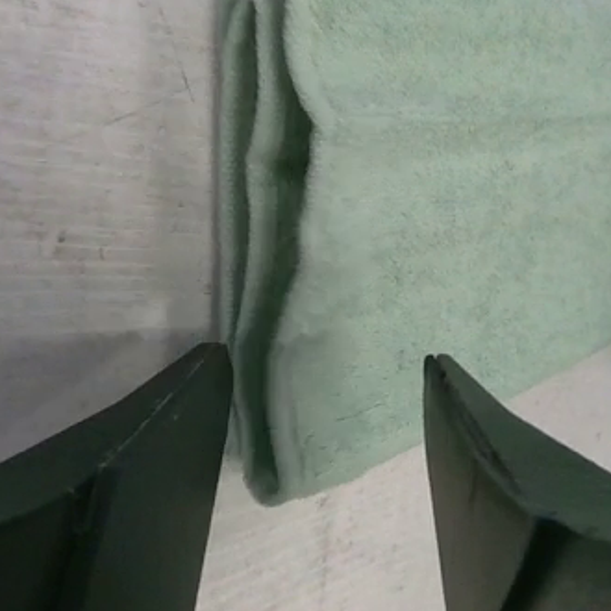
- the green towel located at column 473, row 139 left or right of hand: right
- axial distance tip to the green towel (millimetres): 78
